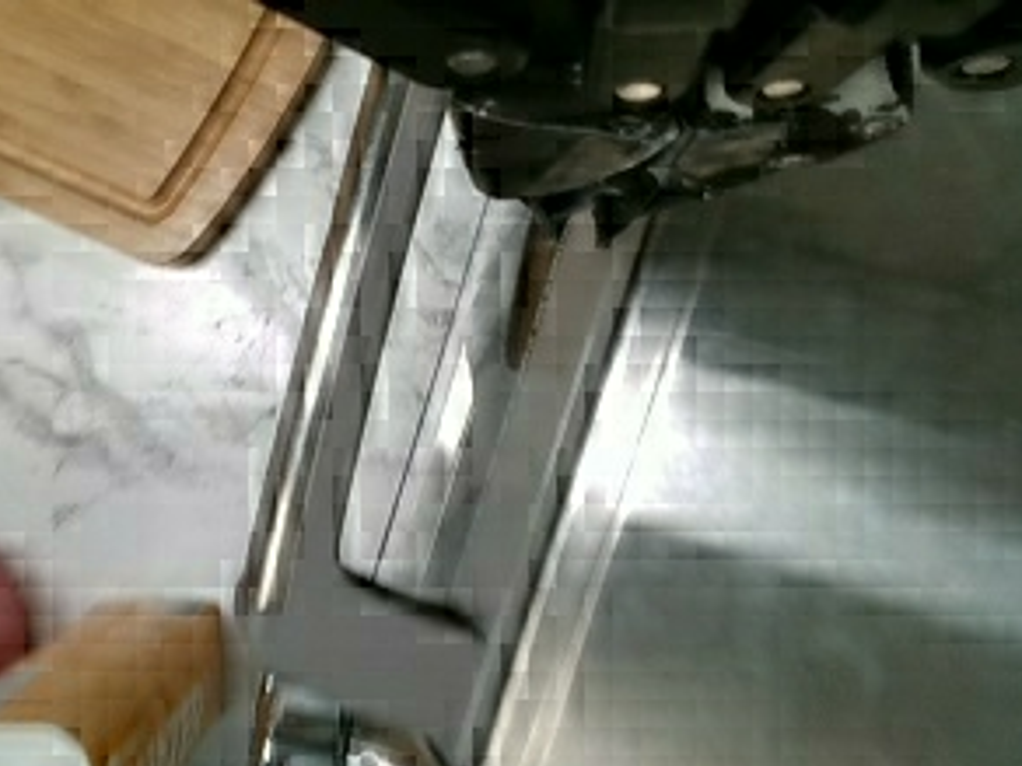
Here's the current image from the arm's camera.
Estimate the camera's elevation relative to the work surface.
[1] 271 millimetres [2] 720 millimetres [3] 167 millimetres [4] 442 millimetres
[4]
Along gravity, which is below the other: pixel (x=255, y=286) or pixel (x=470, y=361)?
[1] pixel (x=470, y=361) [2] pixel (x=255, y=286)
[2]
